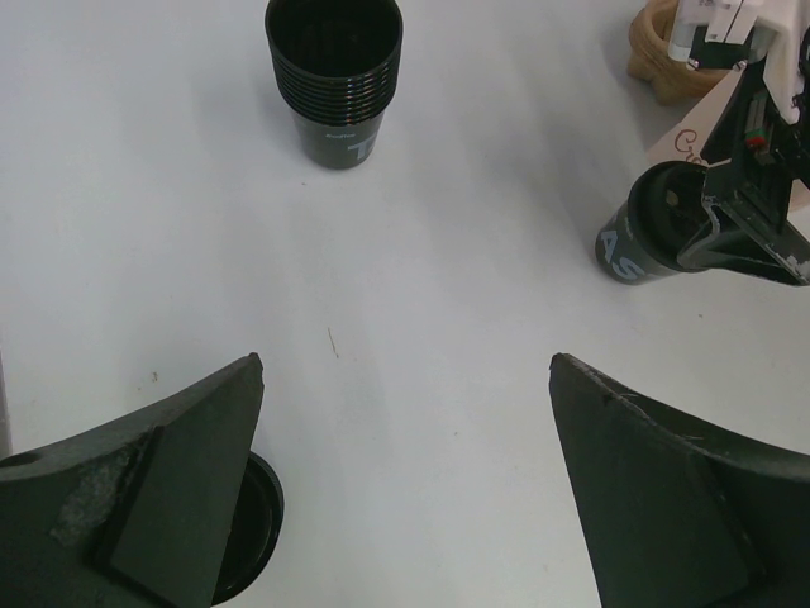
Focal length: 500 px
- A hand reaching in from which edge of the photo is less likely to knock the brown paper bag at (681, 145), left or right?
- left
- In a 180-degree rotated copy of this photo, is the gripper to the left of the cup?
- yes
